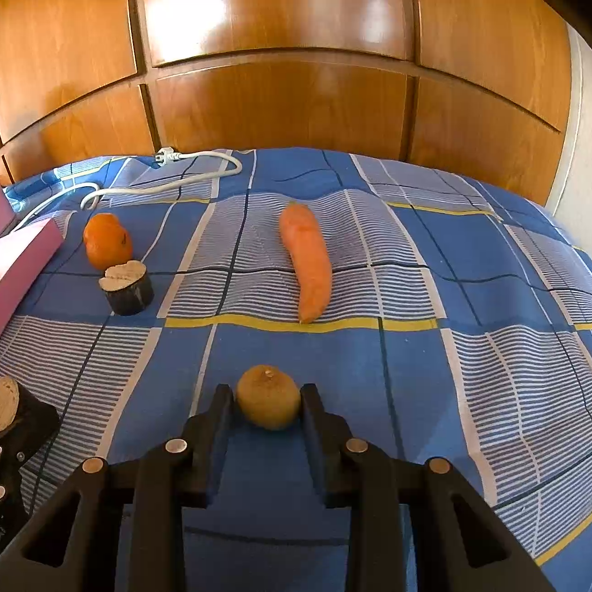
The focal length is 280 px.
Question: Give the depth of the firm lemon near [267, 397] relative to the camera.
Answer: 10.9 centimetres

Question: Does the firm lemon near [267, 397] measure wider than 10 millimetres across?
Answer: yes

